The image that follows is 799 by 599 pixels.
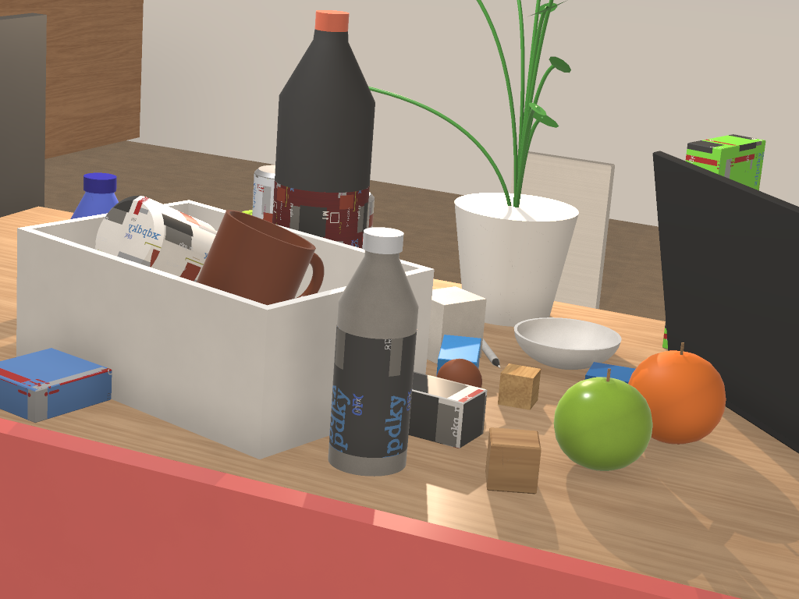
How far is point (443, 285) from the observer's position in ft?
5.75

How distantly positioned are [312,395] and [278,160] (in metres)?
0.29

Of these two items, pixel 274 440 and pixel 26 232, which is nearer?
pixel 274 440

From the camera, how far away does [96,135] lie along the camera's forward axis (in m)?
6.69

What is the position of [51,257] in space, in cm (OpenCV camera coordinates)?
(-29.4, -3.5, 135.3)

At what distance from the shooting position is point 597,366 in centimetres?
144.6

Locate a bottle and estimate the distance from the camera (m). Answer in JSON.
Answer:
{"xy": [374, 362], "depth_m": 1.187}

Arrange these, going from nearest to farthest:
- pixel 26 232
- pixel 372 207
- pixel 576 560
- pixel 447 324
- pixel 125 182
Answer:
1. pixel 576 560
2. pixel 26 232
3. pixel 447 324
4. pixel 372 207
5. pixel 125 182

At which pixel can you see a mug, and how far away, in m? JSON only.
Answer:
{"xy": [260, 260], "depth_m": 1.273}

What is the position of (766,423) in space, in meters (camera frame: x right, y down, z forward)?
(0.313, 0.106, 1.365)

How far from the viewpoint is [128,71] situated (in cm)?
681.4

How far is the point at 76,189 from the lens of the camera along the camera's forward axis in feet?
19.44

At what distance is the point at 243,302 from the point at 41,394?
0.19m

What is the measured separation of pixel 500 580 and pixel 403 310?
1.176 ft

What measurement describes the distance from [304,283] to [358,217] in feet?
0.27

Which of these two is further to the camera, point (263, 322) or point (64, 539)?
point (263, 322)

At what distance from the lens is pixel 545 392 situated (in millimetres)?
1430

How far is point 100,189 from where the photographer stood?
1.46 metres

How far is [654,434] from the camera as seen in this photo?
1309mm
